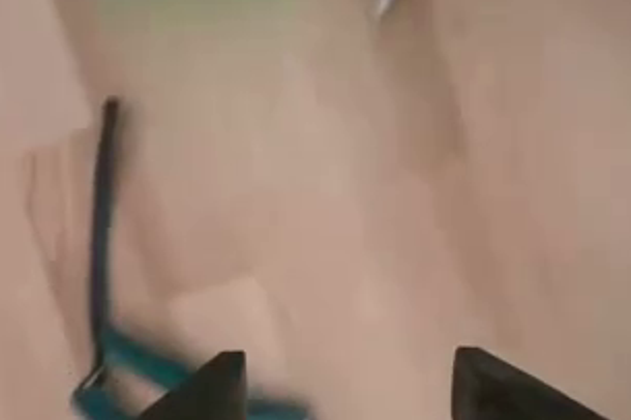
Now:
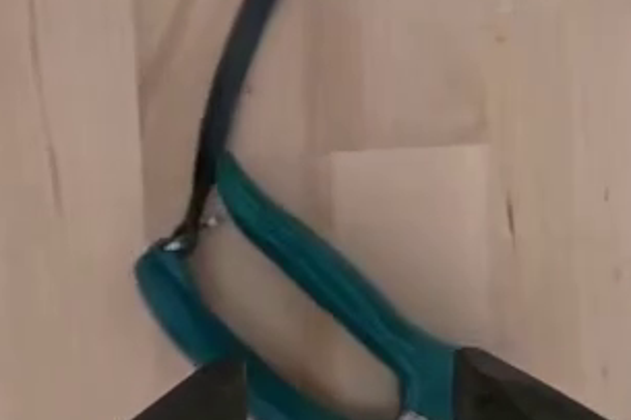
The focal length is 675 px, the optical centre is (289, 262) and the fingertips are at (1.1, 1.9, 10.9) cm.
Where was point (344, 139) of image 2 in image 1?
[171, 289]
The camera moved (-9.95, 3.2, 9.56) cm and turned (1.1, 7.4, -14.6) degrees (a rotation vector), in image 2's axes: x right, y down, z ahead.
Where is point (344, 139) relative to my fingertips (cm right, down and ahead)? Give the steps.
Match in image 1: (171, 289)
Lens distortion: small
Corrected for the turn = (171, 289) rotated by (-1.1, -7.4, 14.6) degrees = (75, 260)
Parallax in x = 75 - 344 = -269 px
Pixels from centre = 75 - 289 = -214 px
Depth = (focal length × move right - pixels from centre × move ahead) / parallax = (675 × (-9.95) - (-214) × 9.56) / (-269) = (-6716.25 - (-2045.84)) / (-269) = -4670.41 / (-269) = 17.4 cm
Right of the camera = (x - centre x) × depth / focal length = (344 - 289) × 17.4 / 675 = 1.4 cm
Down from the camera = (y - centre y) × depth / focal length = (139 - 262) × 17.4 / 675 = -3.2 cm
Offset = (right, down, depth) - fingertips = (1.4, -3.2, 17.4) - (1.1, 1.9, 10.9) = (0.3, -5.1, 6.5) cm
Between the fingers? no
